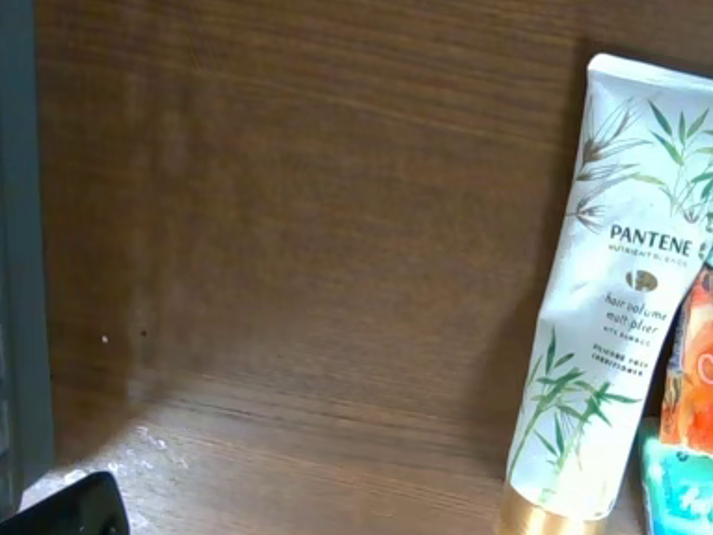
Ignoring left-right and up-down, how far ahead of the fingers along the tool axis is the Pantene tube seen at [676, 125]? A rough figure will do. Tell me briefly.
Approx. 17 centimeters.
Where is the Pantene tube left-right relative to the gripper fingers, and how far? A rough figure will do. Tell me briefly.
About 10 centimeters right, I think.
